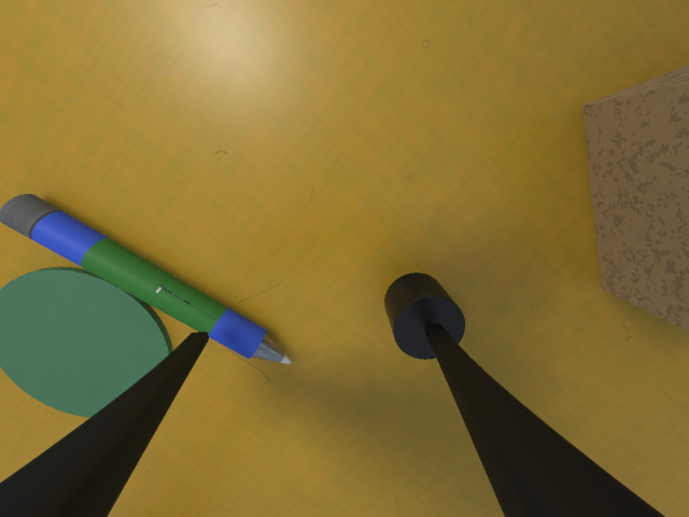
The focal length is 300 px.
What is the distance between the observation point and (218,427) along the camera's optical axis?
0.180 metres

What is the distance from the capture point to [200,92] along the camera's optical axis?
0.405 feet

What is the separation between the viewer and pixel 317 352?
0.540 ft

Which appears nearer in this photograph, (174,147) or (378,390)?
(174,147)

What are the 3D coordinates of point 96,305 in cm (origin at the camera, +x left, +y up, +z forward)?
(12.3, -2.3, 14.8)

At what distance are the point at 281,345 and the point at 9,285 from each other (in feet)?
0.435

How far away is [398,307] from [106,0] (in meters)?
0.165

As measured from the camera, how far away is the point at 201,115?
0.126 meters

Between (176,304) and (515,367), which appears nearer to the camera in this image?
(176,304)

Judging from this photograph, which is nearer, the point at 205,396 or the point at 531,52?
the point at 531,52

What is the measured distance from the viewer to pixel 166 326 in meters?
0.158

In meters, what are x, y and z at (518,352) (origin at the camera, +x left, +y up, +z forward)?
(-0.097, -0.052, 0.167)

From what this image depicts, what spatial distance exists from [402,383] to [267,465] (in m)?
0.103

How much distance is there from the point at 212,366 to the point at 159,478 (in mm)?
97

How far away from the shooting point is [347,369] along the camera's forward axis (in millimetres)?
169

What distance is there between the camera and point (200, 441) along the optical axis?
183 millimetres

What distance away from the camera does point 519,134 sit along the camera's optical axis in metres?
0.131

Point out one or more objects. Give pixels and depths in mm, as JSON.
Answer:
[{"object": "marker", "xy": [137, 276], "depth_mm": 133}, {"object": "cylinder", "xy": [420, 309], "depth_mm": 126}, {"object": "coaster", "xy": [76, 338], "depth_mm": 154}]
